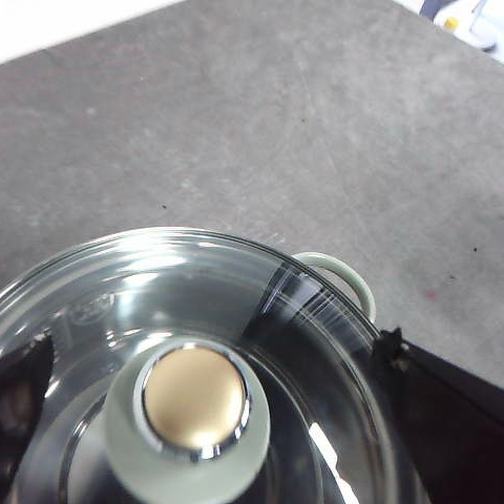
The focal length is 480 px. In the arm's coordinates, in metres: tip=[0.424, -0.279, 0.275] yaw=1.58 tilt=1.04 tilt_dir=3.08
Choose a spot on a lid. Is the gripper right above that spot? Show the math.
Lid: pixel (211, 382)
Spot straight below the gripper: (198, 428)
Error right in the image ≈ 0.005 m
Error up in the image ≈ 0.018 m
Image right, in the arm's axes = (cos(yaw), sin(yaw)) = (cos(1.58), sin(1.58)) = (-0.009, 1.000)
Image up, in the arm's axes = (-sin(yaw), cos(yaw)) = (-1.000, -0.009)
Move = error right * image right + error up * image up = 0.005 * (-0.009, 1.000) + 0.018 * (-1.000, -0.009) = (-0.018, 0.005) m
Target = tip + move = (0.424, -0.279) + (-0.018, 0.005) = (0.406, -0.274) m
Distance to move = sqrt((-0.018)^2 + 0.005^2) = 0.019 m
Lined up (within 0.02 m)? 0.019 < 0.02, so yes
